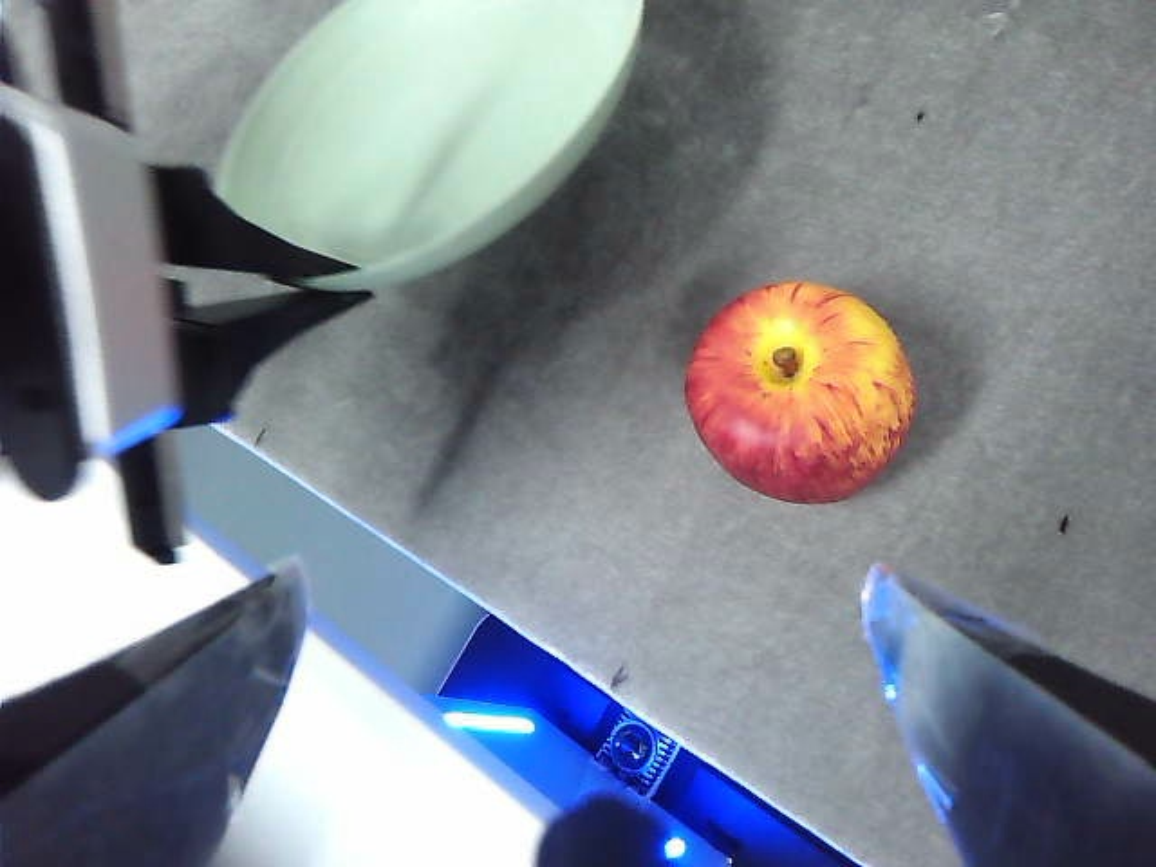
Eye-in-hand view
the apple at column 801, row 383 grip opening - 7.1 cm
